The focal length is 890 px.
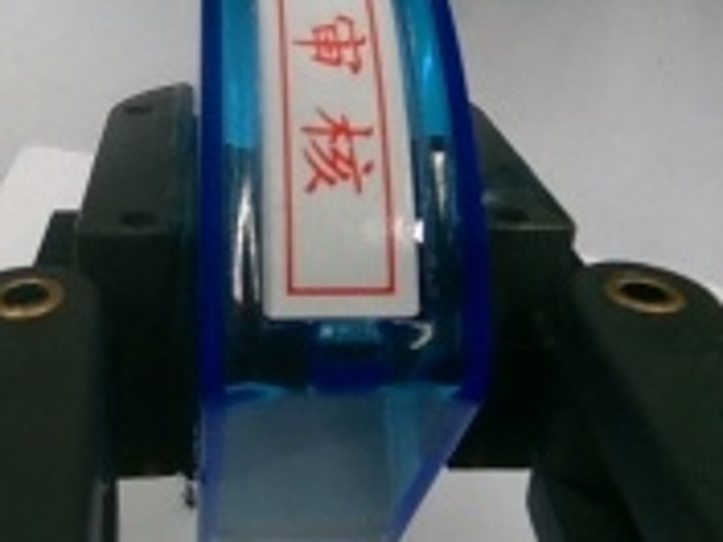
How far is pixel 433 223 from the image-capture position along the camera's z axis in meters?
0.077

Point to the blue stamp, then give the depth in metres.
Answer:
[338, 203], 0.075 metres

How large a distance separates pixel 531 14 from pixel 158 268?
0.524 feet

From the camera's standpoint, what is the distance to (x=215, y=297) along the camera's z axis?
0.239 ft

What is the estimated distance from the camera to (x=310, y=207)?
0.243 feet

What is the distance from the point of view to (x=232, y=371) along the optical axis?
0.073 metres

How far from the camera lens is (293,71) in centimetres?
7.7

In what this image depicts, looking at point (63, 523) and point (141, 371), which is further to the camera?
point (141, 371)

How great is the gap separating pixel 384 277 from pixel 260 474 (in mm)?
24

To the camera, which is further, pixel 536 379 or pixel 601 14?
pixel 601 14

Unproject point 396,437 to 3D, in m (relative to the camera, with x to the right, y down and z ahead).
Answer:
(0.003, 0.015, 0.081)

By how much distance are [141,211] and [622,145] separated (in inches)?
5.52

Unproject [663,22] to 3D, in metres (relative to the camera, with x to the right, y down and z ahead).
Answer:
(0.070, -0.058, 0.216)

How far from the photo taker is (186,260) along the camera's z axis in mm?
78

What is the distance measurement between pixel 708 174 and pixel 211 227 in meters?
0.148

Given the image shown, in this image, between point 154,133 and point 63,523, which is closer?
point 63,523

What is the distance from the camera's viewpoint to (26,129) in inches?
7.17

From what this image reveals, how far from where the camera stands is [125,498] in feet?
0.481
